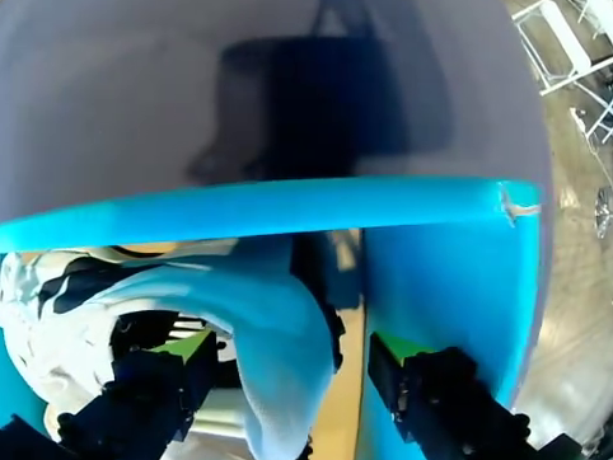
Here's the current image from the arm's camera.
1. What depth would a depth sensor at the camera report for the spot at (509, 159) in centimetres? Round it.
19 centimeters.
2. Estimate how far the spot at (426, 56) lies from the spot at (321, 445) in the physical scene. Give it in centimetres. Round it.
36 centimeters.
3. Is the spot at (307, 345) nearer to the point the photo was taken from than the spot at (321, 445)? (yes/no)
Yes.
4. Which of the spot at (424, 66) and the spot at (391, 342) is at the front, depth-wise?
The spot at (391, 342).
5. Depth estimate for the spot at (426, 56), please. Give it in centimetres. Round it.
17 centimeters.
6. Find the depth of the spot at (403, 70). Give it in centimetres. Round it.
17 centimeters.
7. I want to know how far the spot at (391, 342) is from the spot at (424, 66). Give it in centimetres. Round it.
20 centimeters.
